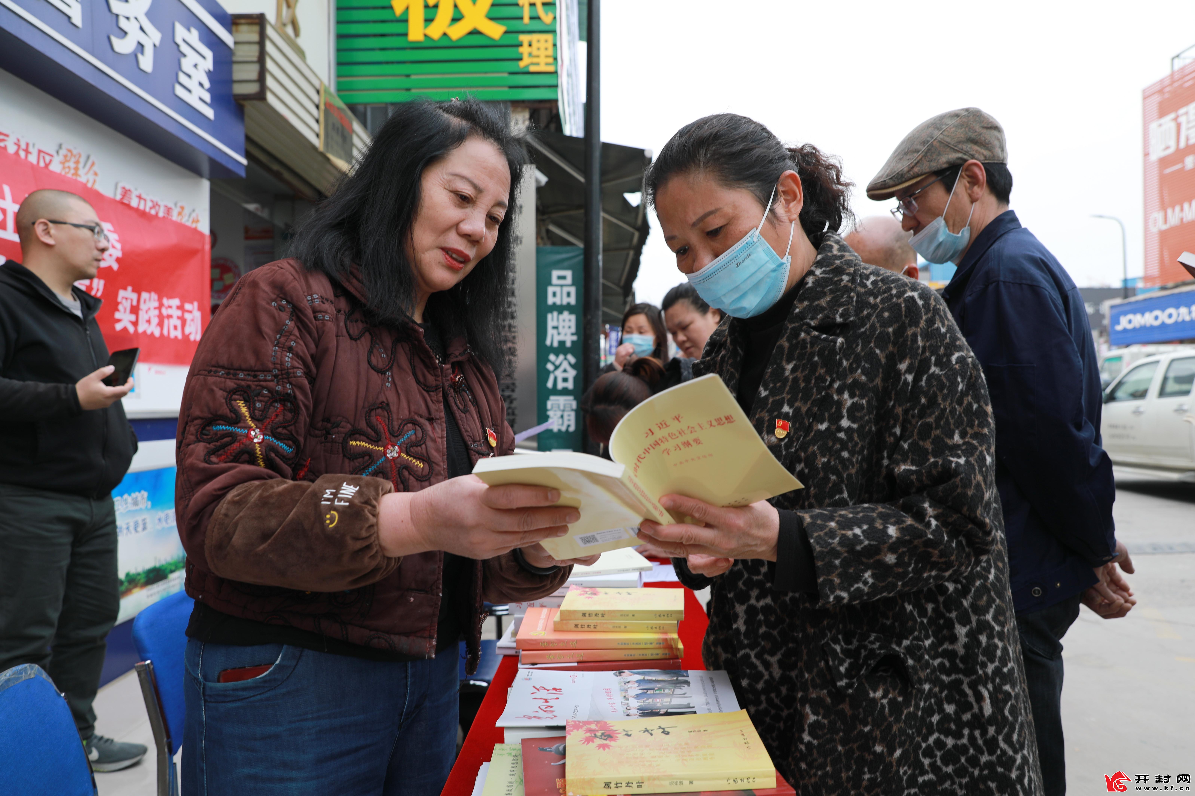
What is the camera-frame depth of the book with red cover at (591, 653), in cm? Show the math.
Edges: (519, 660), (683, 648)
Physical span across the view ≈ 35.8 cm
Span in the image = sqrt((683 - 519)^2 + (660 - 648)^2) = 164 px
Focal length ≈ 710 px
Depth = focal length * physical span / span in the image = 710 * 35.8 / 164 = 155.0 cm
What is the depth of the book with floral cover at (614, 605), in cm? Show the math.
Edges: (560, 605), (683, 605)
Physical span across the view ≈ 28.2 cm
Span in the image = 683 - 560 = 123 px
Depth = focal length * physical span / span in the image = 710 * 28.2 / 123 = 162.8 cm
